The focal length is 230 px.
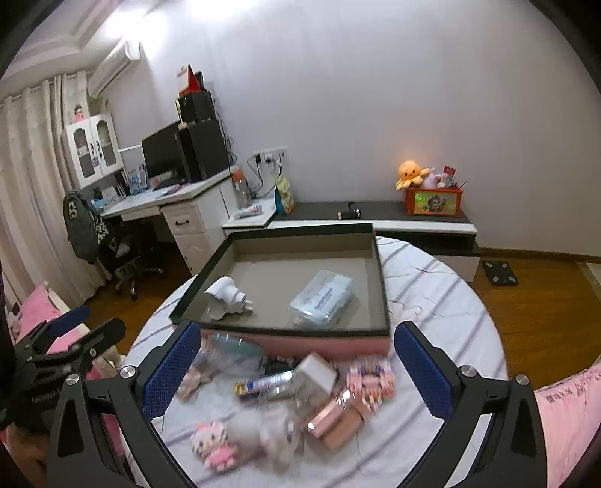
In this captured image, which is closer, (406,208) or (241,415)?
(241,415)

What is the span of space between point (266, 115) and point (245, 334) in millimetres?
1424

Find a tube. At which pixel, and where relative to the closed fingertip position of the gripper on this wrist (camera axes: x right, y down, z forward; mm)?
(263, 383), offset (-36, 100, 94)

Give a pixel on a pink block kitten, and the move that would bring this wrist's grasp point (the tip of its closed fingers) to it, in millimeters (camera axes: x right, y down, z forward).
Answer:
(216,445), offset (-77, 143, 29)

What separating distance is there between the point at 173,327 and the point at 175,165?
1575mm

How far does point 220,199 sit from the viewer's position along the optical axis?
135.9 cm

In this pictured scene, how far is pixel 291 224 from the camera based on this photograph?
1.286 meters

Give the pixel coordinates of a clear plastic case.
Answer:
[322,298]

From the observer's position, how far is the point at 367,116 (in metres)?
1.115

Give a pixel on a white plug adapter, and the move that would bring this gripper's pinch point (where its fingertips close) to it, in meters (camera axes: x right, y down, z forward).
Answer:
[227, 298], offset (-0.099, 0.022, 0.190)

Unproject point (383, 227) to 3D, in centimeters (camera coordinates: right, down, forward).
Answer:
(43.6, -15.2, 109.3)

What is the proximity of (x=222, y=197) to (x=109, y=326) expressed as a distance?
1.366 metres

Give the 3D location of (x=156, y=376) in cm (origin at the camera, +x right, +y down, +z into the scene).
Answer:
(-5.0, 4.3, 6.4)

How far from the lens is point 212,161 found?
1321 mm

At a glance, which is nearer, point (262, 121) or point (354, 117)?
point (354, 117)

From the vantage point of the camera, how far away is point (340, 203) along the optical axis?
4.690ft

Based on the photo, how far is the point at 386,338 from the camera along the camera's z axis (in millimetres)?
217

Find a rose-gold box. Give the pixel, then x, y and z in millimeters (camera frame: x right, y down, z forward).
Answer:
(334, 417), at (33, 138, 165)

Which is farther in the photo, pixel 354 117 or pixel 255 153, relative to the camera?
pixel 255 153

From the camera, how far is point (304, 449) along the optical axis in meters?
0.165

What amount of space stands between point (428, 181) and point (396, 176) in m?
0.253

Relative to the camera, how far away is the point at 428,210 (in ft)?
3.651

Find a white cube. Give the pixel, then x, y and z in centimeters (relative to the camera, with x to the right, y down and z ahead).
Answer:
[313,375], at (1.6, 11.0, 19.6)
